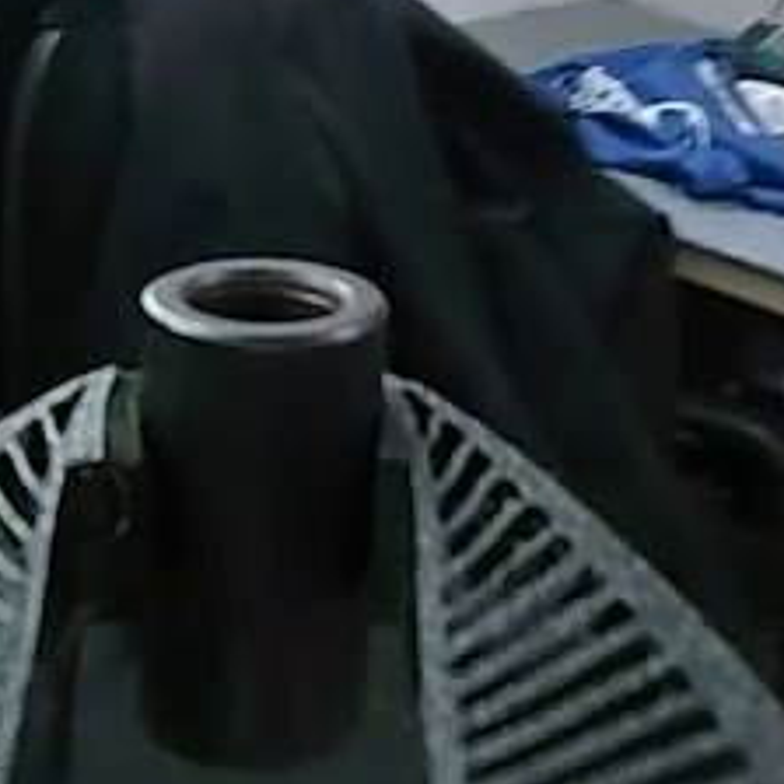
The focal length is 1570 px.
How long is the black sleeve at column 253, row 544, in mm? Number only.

43

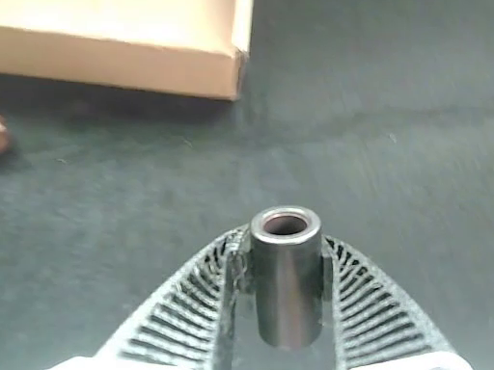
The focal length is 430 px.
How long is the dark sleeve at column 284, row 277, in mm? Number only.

42

